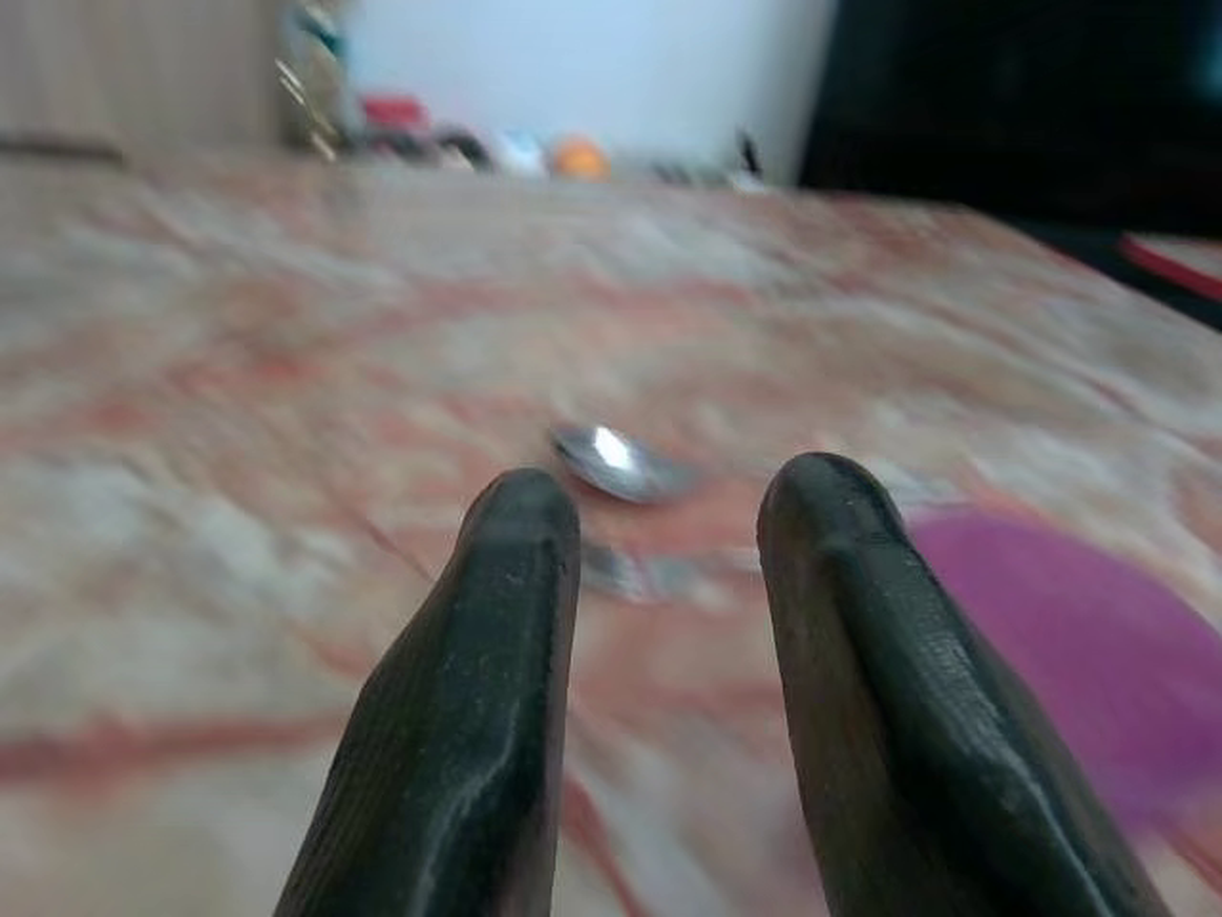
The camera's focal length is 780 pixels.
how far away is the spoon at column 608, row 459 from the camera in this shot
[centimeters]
around 30.2 cm
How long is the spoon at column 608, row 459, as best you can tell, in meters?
around 0.057 m
